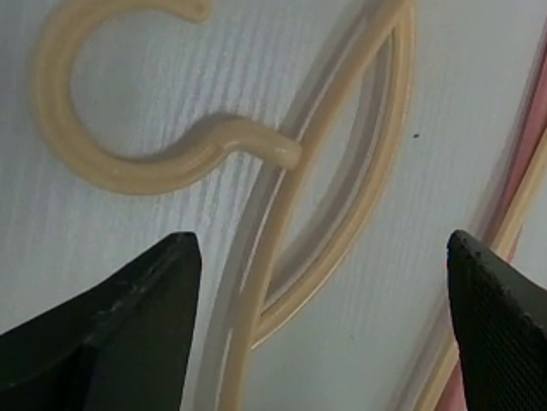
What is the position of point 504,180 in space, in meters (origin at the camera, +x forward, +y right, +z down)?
(0.287, 0.100, -0.011)

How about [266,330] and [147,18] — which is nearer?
[147,18]

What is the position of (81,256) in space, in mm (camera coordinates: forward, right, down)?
(214, -59, 16)

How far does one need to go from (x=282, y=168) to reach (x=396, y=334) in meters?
0.095

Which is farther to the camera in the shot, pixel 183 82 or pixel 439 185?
pixel 439 185

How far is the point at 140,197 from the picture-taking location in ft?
0.712

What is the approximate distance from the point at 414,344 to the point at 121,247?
0.453 ft

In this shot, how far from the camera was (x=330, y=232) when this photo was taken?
25.4 centimetres

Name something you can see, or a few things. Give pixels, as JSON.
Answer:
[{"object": "peach hanger", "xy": [366, 50]}]

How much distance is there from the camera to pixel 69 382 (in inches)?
3.19

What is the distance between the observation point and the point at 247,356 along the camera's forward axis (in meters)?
0.248

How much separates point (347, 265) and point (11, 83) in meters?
0.137

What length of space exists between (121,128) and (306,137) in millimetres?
65

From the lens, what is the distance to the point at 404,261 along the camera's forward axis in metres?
0.274

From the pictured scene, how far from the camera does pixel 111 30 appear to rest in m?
0.198

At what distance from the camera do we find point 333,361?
0.893 ft

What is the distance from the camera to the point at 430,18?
0.247 m
